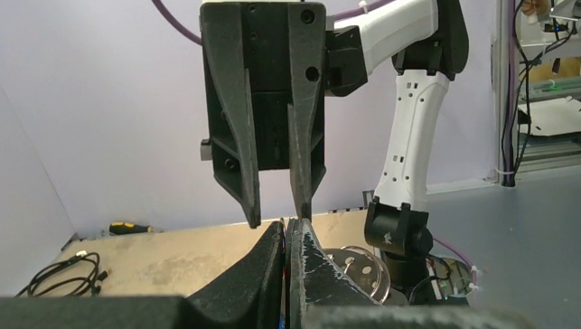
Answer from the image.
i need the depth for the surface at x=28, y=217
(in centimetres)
88.0
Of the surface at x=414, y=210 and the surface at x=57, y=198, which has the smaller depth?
surface at x=414, y=210
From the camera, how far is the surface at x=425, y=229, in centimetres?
53.3
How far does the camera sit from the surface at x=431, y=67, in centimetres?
50.1
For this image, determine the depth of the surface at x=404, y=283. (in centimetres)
55.8
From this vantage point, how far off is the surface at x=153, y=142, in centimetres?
88.3
